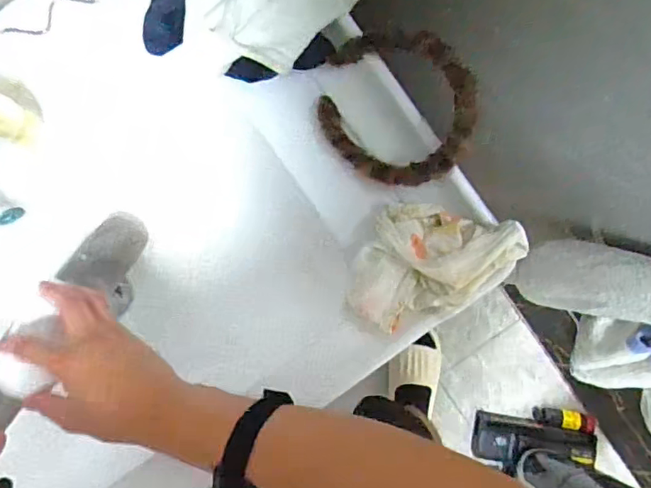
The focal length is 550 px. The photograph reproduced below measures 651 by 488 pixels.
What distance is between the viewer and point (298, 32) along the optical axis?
1.616 feet

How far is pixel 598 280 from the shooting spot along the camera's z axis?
634 mm

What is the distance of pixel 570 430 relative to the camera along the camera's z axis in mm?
1288

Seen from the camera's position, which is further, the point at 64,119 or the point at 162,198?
the point at 162,198

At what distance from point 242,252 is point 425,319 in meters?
0.231

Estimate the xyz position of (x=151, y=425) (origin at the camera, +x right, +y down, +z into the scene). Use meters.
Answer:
(-0.140, 0.146, 0.443)

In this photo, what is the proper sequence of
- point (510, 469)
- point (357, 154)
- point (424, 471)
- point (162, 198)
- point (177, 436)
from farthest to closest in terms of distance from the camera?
point (510, 469) > point (162, 198) > point (357, 154) > point (177, 436) > point (424, 471)

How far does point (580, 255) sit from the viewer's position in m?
0.656

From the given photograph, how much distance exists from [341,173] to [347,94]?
0.077 metres

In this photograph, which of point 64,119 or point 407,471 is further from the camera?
point 64,119

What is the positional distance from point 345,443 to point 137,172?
0.424 m

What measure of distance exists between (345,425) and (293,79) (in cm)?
33.9

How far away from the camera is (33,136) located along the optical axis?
1.926ft

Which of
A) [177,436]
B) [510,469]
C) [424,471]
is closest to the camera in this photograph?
[424,471]

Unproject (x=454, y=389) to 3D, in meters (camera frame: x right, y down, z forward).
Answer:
(0.310, 0.351, 1.325)

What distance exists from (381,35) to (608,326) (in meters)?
0.443

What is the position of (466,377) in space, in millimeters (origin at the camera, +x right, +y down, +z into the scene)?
(340, 323, 1329)

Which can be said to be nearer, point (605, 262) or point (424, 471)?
point (424, 471)

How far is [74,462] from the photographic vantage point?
581mm

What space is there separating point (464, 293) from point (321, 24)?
0.282m

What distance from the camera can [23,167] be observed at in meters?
0.596

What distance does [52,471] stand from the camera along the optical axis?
582 millimetres

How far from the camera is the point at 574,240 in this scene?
2.166 feet
